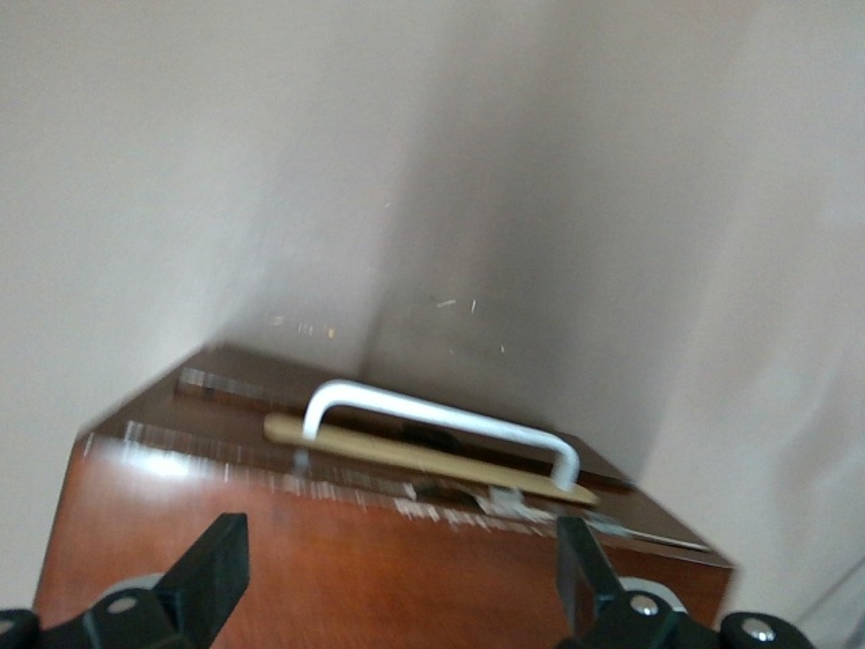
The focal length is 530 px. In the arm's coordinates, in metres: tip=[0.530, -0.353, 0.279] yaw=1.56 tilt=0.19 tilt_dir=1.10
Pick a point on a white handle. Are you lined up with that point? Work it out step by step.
White handle: at (334, 392)
Spot straight below the gripper: (377, 405)
Gap right in the image ≈ -0.023 m
Gap up in the image ≈ 0.009 m
Image right, in the arm's axes = (cos(yaw), sin(yaw)) = (cos(1.56), sin(1.56)) = (0.011, 1.000)
Image up, in the arm's axes = (-sin(yaw), cos(yaw)) = (-1.000, 0.011)
Move = gap right × image right + gap up × image up = -0.023 × (0.011, 1.000) + 0.009 × (-1.000, 0.011) = (-0.009, -0.023) m
Target = tip + move = (0.530, -0.353) + (-0.009, -0.023) = (0.521, -0.376) m
Length of the move = √((-0.009)² + (-0.023)²) = 0.025 m
Lined up (within 0.02 m)? 0.025 ≥ 0.02, so no
